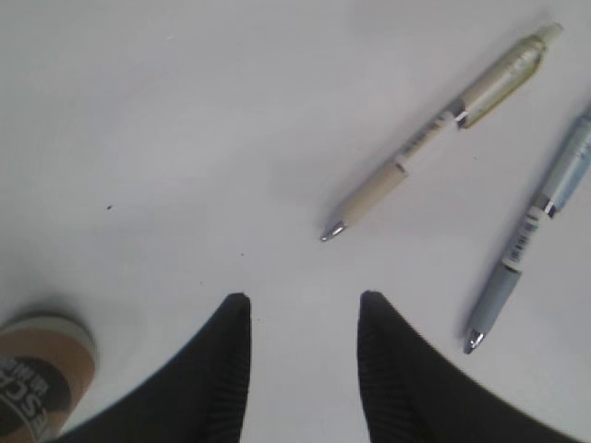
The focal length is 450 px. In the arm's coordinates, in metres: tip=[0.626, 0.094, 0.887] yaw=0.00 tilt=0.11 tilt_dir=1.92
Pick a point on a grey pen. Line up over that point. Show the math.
Grey pen: at (573, 161)
Where the gripper would land: (310, 207)
Error right in the picture ≈ 0.128 m
Error up in the picture ≈ 0.027 m
Picture right, in the arm's axes = (cos(yaw), sin(yaw)) = (cos(0.00), sin(0.00)) = (1.000, 0.000)
Picture up, in the arm's axes = (-sin(yaw), cos(yaw)) = (0.000, 1.000)
Move = error right · picture right + error up · picture up = 0.128 · (1.000, 0.000) + 0.027 · (0.000, 1.000) = (0.128, 0.027) m
New position = tip + move = (0.626, 0.094) + (0.128, 0.027) = (0.754, 0.121) m
Length of the move = √(0.128² + 0.027²) = 0.131 m
Lined up before moving (within 0.02 m)? 0.131 ≥ 0.02, so no
